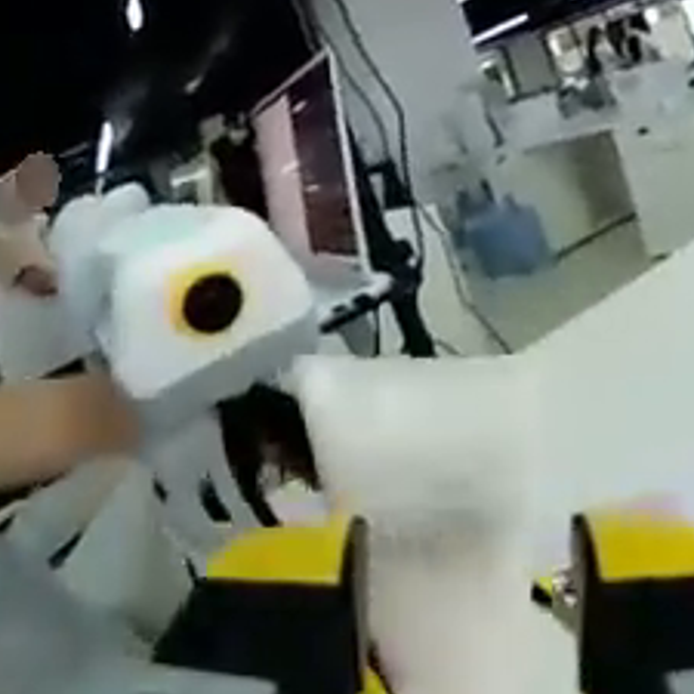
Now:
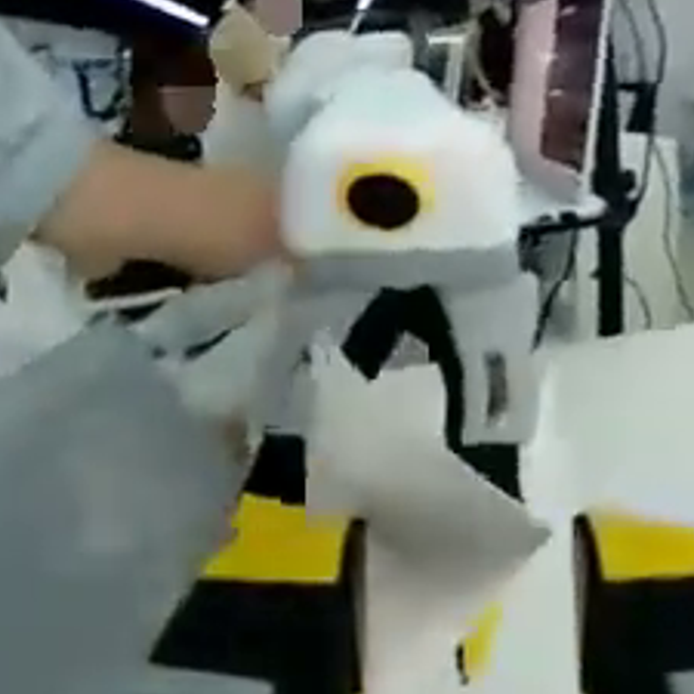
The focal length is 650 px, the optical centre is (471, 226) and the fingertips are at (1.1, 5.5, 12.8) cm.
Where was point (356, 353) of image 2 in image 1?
[235, 461]
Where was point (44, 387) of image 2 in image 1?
out of view
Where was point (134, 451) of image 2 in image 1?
[47, 656]
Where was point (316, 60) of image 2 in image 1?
[78, 226]
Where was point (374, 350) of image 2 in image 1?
[238, 459]
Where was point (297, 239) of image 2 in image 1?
[140, 384]
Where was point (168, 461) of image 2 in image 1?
[82, 655]
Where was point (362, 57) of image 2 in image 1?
[119, 210]
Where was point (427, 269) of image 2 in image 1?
[266, 357]
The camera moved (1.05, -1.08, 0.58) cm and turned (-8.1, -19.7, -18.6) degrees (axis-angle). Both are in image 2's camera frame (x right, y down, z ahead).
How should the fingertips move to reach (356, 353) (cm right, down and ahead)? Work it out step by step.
Same point in image 1: (235, 461)
Lens distortion: too large to triangulate
Depth by eye ≈ 20.9 cm
Right of the camera ≈ -3.8 cm
Down from the camera ≈ 4.2 cm
From the fingertips = (right, down, depth) - fingertips = (-3.8, 4.2, 20.9) - (1.1, 5.5, 12.8) = (-4.9, -1.3, 8.1) cm
Between the fingers? no
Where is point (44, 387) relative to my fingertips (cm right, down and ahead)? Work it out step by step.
Same point in image 1: out of view, so can't triangulate
Depth by eye ≈ 25.4 cm
Right of the camera ≈ -20.3 cm
Down from the camera ≈ 7.7 cm
From the fingertips = (right, down, depth) - fingertips = (-20.3, 7.7, 25.4) - (1.1, 5.5, 12.8) = (-21.4, 2.2, 12.6) cm
Between the fingers? no
